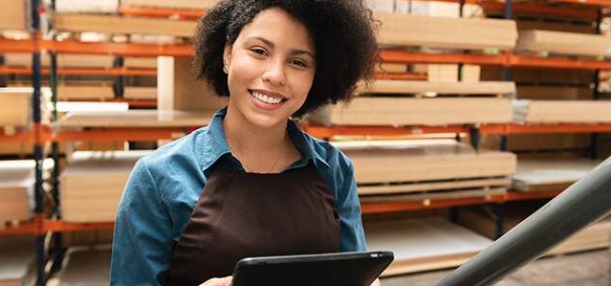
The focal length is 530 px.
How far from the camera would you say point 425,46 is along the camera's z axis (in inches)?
182

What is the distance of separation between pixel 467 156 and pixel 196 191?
3.85 metres

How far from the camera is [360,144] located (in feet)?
17.9

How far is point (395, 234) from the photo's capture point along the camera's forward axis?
5379 millimetres

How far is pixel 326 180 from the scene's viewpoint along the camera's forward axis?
162cm

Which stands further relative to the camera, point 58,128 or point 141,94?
point 141,94

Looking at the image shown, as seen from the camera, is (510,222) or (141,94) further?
(141,94)

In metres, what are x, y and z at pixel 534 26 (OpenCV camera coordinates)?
(2.72, -1.39, 6.18)

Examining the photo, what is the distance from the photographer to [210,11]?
1731 millimetres

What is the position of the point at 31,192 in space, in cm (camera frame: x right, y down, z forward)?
(-202, 37, 404)

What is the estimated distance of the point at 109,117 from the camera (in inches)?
166

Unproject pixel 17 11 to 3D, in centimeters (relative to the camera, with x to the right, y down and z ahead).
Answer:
(-203, -93, 384)

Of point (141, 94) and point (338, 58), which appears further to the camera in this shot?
point (141, 94)

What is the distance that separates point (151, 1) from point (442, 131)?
9.07ft

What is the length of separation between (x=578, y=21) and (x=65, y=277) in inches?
246

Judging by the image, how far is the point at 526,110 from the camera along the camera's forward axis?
5054 mm

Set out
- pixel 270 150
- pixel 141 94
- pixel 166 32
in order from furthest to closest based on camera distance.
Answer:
pixel 141 94
pixel 166 32
pixel 270 150

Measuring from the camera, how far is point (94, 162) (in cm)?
458

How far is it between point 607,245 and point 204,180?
5.53 metres

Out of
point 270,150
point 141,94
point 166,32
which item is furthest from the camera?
point 141,94

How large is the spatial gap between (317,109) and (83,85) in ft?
23.3

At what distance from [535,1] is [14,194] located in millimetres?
5438

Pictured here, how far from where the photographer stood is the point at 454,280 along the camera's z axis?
1.02 meters
